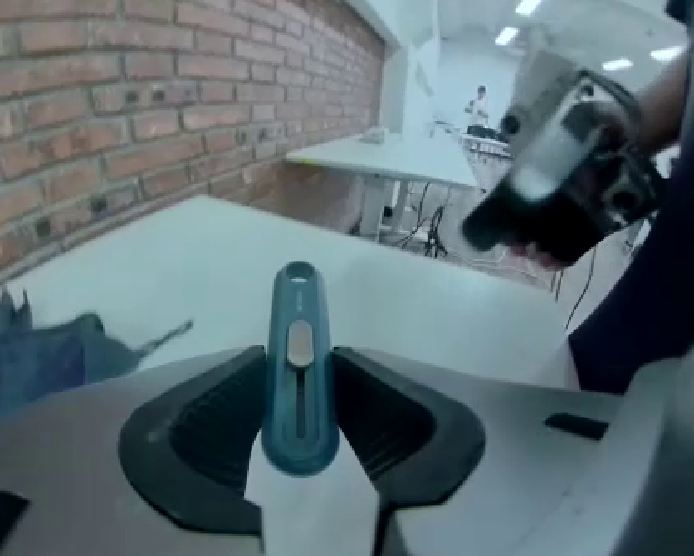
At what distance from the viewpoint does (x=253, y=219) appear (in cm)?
35.4

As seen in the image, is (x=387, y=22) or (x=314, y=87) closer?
(x=314, y=87)

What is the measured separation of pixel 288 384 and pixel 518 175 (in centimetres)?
14.1

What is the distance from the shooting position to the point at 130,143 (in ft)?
0.968

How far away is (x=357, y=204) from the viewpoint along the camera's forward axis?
5.898 feet

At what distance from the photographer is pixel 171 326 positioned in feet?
0.606

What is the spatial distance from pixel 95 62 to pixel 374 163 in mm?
703

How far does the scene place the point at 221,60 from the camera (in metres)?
0.387

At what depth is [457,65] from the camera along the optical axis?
375.1cm

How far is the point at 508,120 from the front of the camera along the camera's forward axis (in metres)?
0.167

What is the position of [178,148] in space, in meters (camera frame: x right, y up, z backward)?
(-0.344, 0.261, -0.394)

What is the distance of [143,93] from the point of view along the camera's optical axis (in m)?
0.273

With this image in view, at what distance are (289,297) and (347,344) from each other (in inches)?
3.96

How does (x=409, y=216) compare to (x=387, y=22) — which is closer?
(x=387, y=22)

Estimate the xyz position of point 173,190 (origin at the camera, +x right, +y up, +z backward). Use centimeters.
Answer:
(-36.2, 17.7, -42.2)

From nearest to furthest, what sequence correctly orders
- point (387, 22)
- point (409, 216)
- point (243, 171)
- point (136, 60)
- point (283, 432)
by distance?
point (283, 432) < point (136, 60) < point (243, 171) < point (387, 22) < point (409, 216)

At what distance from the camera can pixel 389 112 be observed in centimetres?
164.3

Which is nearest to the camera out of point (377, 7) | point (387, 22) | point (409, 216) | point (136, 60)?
point (136, 60)

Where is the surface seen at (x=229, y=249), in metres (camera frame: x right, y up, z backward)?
(-0.143, 0.032, -0.284)

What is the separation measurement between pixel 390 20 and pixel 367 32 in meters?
0.152

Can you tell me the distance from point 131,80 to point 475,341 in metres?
0.612

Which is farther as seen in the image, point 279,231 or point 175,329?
point 279,231

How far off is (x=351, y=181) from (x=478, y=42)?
16.311 ft
